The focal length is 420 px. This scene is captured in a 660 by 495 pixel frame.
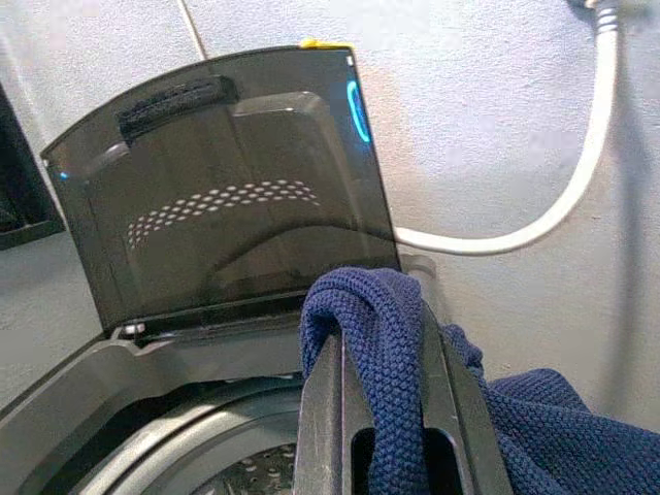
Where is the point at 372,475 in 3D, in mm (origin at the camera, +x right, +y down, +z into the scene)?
(7, 37, 65)

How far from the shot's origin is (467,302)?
0.62 metres

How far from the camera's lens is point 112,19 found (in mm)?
626

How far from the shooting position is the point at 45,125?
2.235 feet

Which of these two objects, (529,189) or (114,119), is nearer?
(114,119)

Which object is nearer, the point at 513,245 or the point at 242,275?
the point at 513,245

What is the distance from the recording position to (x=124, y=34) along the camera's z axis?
0.63m

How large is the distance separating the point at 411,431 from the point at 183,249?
1.683 feet

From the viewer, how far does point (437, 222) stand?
60.3cm

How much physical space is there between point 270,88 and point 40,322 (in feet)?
1.72

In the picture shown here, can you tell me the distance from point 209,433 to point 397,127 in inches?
19.67

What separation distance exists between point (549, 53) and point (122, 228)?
586mm

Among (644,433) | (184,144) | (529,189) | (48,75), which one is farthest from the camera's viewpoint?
(48,75)

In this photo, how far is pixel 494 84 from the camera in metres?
0.54

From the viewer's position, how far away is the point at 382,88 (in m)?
0.57

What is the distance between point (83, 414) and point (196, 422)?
0.14m

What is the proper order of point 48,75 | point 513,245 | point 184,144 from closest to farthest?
point 513,245
point 184,144
point 48,75

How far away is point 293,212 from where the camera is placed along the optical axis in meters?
0.49

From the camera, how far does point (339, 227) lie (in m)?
0.47

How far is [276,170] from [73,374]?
0.35m

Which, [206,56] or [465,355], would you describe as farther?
[206,56]

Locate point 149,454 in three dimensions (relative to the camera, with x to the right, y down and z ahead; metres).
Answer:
(-0.234, 0.277, 0.539)

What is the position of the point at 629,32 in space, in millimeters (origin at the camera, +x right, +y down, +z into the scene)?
(354, -246, 492)
